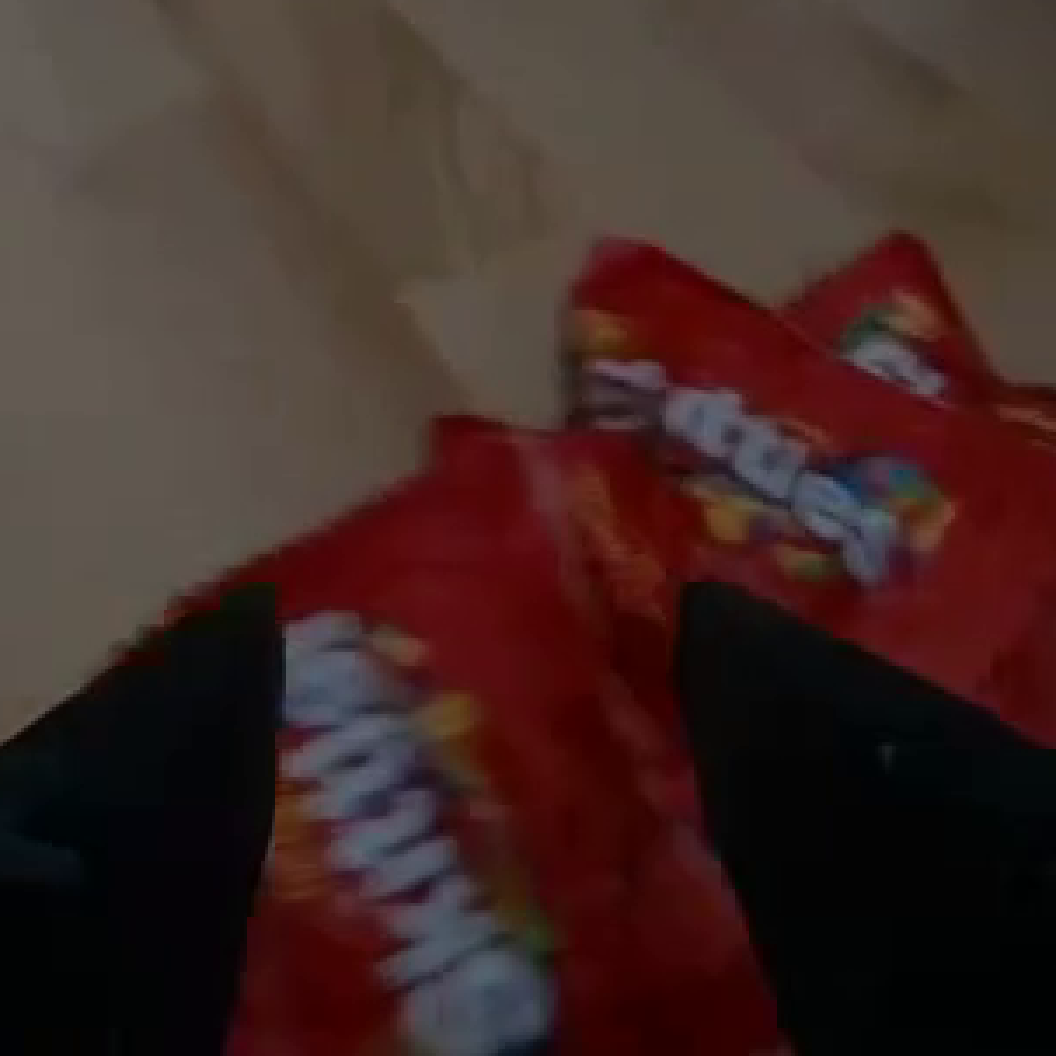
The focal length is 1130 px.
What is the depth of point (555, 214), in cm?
22.8
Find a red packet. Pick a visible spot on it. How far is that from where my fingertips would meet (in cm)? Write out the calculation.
Where the fingertips would meet: pixel (500, 637), depth ≈ 11.0 cm
Red packet: pixel (886, 510), depth ≈ 15.9 cm
Ahead = object depth - fingertip depth = 15.9 - 11.0 = 4.9 cm
Right of the fingertips ≈ 5.9 cm
Down from the fingertips ≈ -0.9 cm
Straight-line distance = sqrt(ahead^2 + right^2 + down^2) = sqrt(4.9^2 + 5.9^2 + (-0.9)^2) = 7.7 cm
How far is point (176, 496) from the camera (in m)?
0.19
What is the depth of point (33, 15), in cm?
28.7
